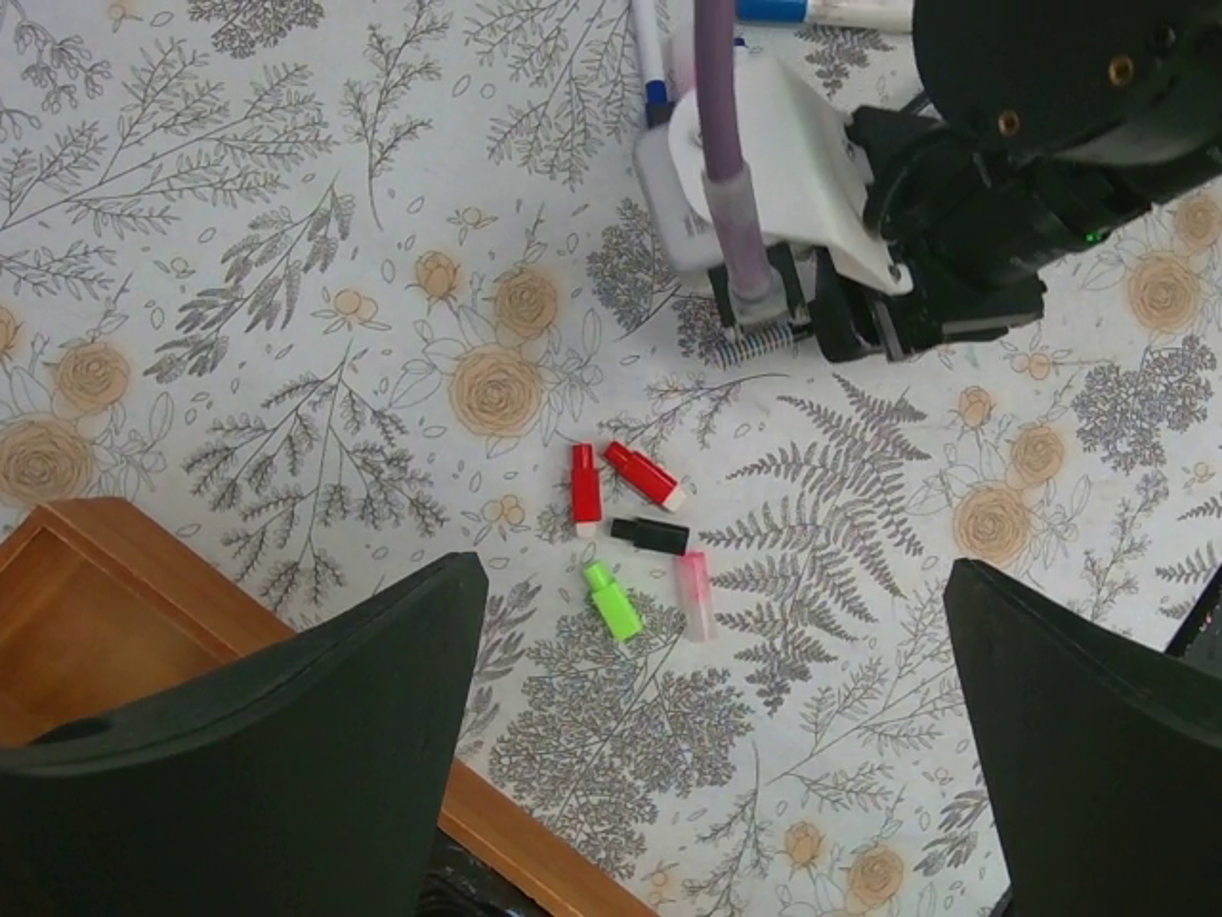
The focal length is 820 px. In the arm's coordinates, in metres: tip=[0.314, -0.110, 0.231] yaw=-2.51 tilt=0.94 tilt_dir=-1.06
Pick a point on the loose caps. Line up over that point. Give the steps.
Loose caps: pixel (653, 537)
Spot straight below the gripper: (645, 537)
Offset right in the image ≈ 0.004 m
Offset up in the image ≈ 0.000 m
Image right, in the arm's axes = (cos(yaw), sin(yaw)) = (cos(-2.51), sin(-2.51)) = (-0.807, -0.590)
Image up, in the arm's axes = (-sin(yaw), cos(yaw)) = (0.590, -0.807)
Move = offset right × image right + offset up × image up = 0.004 × (-0.807, -0.590) + 0.000 × (0.590, -0.807) = (-0.003, -0.002) m
Target = tip + move = (0.314, -0.110) + (-0.003, -0.002) = (0.311, -0.112) m
Distance to move = √((-0.003)² + (-0.002)²) = 0.004 m
Already lined up (within 0.02 m)? 0.004 < 0.02, so yes
